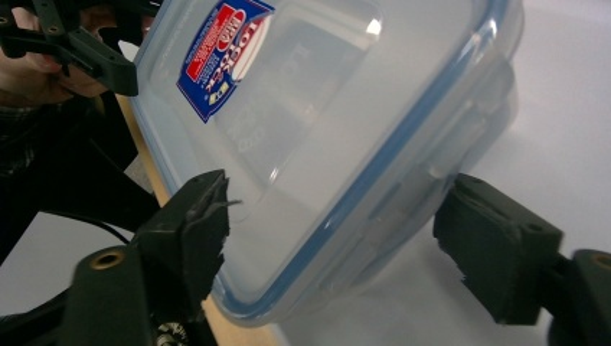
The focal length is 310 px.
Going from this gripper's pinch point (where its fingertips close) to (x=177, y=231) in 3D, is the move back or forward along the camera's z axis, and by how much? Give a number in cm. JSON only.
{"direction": "back", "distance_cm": 4.3}

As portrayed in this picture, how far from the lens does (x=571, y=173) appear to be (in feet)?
0.394

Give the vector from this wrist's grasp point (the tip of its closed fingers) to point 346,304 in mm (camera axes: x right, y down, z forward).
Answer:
(11, 54, 36)

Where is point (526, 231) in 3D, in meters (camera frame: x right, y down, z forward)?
(0.046, 0.012, 0.063)

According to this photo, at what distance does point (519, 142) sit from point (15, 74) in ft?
1.159

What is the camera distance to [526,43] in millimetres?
146

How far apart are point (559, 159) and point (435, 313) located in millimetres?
80

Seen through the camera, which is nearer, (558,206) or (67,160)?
(558,206)

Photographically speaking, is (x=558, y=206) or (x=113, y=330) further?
(x=558, y=206)

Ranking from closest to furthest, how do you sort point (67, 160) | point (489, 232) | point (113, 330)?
1. point (113, 330)
2. point (489, 232)
3. point (67, 160)

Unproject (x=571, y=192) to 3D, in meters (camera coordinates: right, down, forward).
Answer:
(0.102, 0.007, 0.118)

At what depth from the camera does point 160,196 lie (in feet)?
0.940

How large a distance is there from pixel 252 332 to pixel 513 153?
157 mm

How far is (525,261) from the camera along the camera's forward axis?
0.210ft

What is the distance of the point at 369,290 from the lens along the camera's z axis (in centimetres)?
14.5

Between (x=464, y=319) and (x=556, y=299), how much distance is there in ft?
0.231

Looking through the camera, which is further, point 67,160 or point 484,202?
point 67,160

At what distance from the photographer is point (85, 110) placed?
0.347 metres

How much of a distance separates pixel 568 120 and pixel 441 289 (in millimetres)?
86

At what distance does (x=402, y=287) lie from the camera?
13.8cm

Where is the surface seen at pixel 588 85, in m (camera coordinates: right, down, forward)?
(0.117, -0.036, 0.127)

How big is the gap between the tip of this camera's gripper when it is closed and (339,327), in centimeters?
7.3

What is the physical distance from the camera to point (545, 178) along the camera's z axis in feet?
0.407

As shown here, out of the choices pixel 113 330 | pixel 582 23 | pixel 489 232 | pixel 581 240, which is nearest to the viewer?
pixel 113 330

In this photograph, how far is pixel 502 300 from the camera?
2.65 inches

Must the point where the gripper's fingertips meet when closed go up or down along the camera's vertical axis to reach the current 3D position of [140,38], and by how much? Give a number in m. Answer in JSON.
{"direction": "up", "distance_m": 0.118}

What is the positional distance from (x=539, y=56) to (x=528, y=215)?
11.1 centimetres
